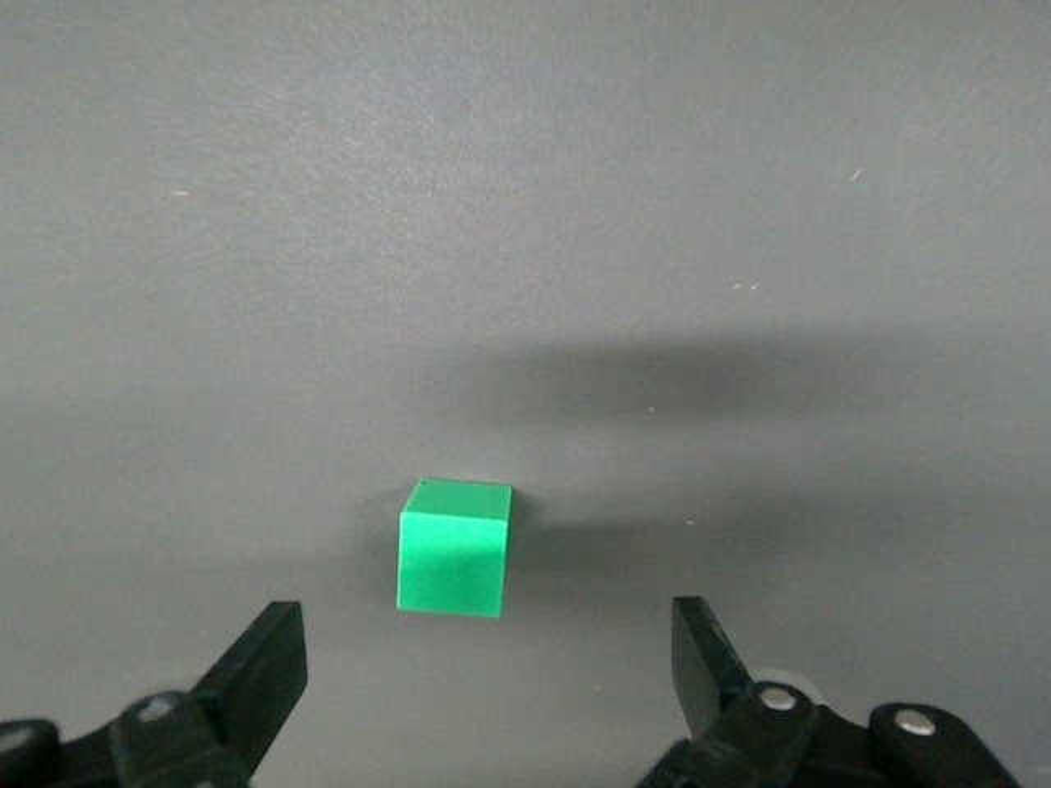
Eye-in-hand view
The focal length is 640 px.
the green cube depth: 20.5cm
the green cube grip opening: 3.5cm
